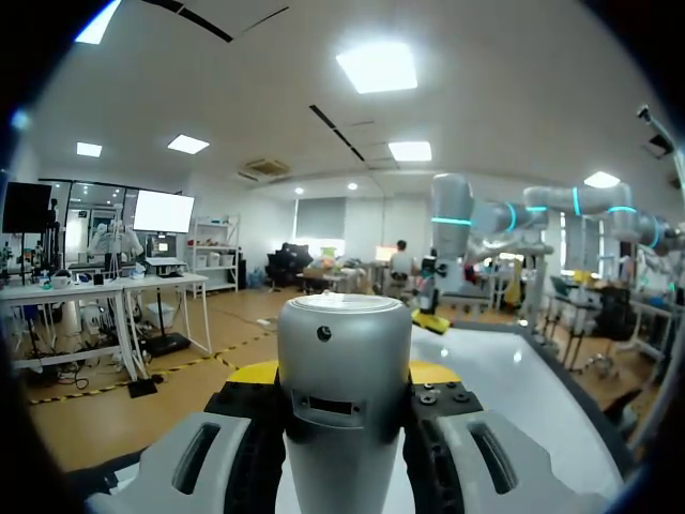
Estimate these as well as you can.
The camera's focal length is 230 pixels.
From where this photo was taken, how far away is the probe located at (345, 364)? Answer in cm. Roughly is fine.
7 centimeters.
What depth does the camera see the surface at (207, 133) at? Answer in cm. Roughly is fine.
237 centimeters.
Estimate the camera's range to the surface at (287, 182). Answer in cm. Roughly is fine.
469 centimeters.
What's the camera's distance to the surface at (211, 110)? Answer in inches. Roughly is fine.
74 inches.
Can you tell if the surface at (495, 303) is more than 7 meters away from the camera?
No.
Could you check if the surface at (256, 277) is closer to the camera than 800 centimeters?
Yes.
